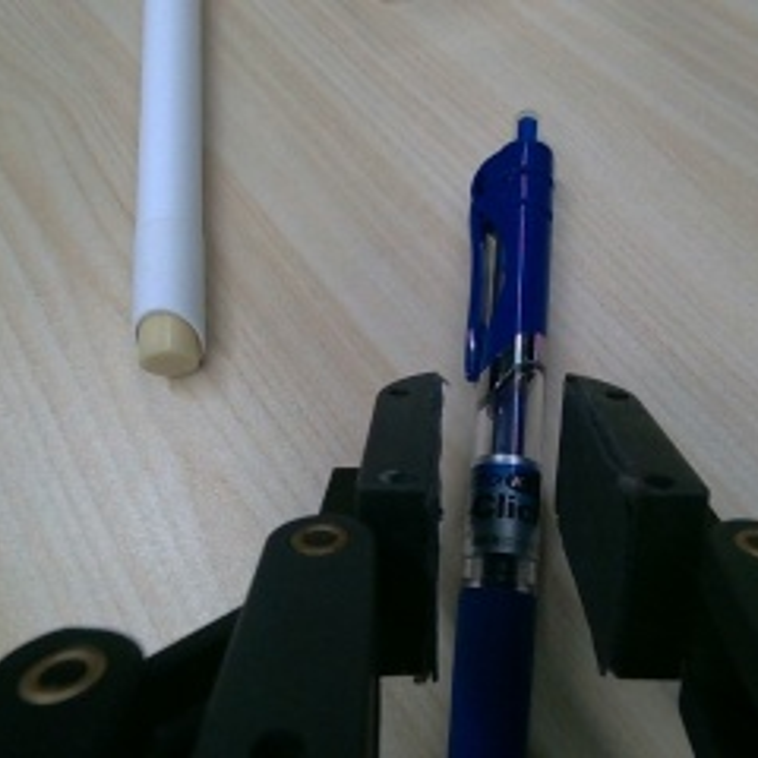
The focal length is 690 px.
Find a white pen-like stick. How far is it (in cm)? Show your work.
Pixel: (168, 232)
Opposite edges: (140, 187), (200, 187)
Apparent span = 200 - 140 = 60 px
Real span: about 1.1 cm
Depth = focal length * real span / apparent span = 690 * 1.1 / 60 = 12.7 cm
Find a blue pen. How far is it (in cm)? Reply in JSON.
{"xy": [513, 181], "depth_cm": 13.2}
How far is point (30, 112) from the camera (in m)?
0.16
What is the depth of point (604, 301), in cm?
13.2
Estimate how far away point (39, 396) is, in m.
0.13
